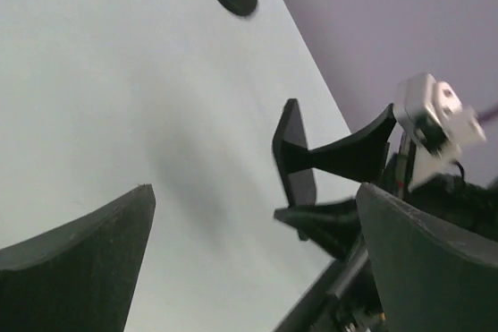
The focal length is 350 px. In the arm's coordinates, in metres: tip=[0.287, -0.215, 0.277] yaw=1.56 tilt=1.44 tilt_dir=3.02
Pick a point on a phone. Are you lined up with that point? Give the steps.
Phone: pixel (293, 149)
Spot straight below the gripper: (70, 269)
Gap right in the picture ≈ 0.139 m
Gap up in the picture ≈ 0.109 m
Picture right, in the arm's axes = (cos(yaw), sin(yaw)) = (cos(1.56), sin(1.56)) = (0.011, 1.000)
Picture up, in the arm's axes = (-sin(yaw), cos(yaw)) = (-1.000, 0.011)
Move = gap right × picture right + gap up × picture up = 0.139 × (0.011, 1.000) + 0.109 × (-1.000, 0.011) = (-0.107, 0.140) m
Target = tip + move = (0.287, -0.215) + (-0.107, 0.140) = (0.180, -0.075) m
Length of the move = √((-0.107)² + 0.140²) = 0.176 m
Lined up (within 0.02 m)? 0.176 ≥ 0.02, so no
